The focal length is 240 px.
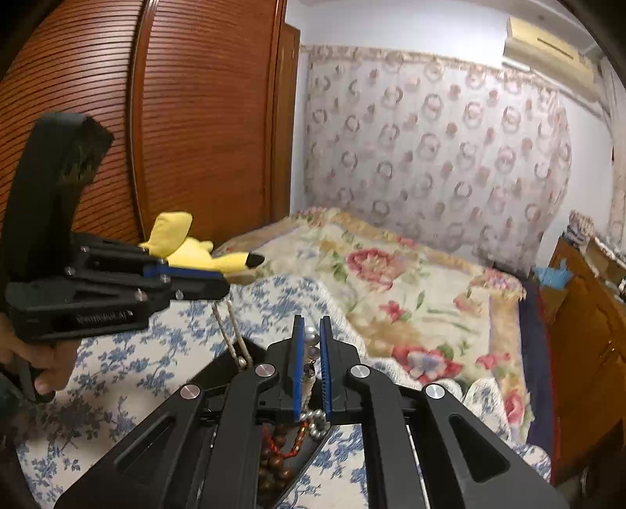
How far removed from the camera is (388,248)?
3.804 feet

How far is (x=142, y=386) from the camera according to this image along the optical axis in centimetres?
21.4

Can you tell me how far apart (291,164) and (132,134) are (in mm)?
1638

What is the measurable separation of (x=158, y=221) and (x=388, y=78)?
6.204 ft

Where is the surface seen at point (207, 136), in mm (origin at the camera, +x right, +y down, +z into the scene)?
(-425, -522, 820)

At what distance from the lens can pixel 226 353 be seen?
219 mm

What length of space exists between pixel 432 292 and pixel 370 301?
29.1 cm

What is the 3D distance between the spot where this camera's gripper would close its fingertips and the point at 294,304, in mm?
562

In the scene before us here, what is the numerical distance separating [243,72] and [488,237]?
1970 mm

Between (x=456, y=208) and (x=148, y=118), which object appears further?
(x=456, y=208)

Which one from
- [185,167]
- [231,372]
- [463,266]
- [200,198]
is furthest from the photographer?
[463,266]

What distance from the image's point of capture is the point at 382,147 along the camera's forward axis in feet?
5.61

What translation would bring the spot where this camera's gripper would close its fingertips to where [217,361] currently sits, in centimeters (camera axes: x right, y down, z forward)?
(-9.4, 5.9, 8.1)

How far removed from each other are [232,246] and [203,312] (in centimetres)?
66.6

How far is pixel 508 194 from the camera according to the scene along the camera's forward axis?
51.34 inches

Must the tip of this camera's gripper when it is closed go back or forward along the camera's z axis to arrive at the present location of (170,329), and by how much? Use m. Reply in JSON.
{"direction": "forward", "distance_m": 0.171}

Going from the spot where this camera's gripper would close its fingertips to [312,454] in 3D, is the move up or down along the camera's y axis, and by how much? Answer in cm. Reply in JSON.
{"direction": "down", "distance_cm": 14.3}

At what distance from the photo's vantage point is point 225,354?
0.22 metres

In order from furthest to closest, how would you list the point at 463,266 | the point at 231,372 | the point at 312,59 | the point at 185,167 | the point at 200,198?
the point at 312,59, the point at 463,266, the point at 200,198, the point at 185,167, the point at 231,372

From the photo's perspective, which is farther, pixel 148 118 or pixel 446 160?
pixel 446 160

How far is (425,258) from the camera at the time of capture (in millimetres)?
1099

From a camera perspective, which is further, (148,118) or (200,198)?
(200,198)

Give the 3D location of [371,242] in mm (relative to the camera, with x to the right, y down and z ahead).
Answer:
(308, -111, 1208)

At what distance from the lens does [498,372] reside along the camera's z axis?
0.51 meters

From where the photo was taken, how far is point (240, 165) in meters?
1.04

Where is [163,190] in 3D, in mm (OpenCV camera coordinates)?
(-549, -272, 743)

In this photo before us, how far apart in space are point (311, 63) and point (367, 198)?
1.38 metres
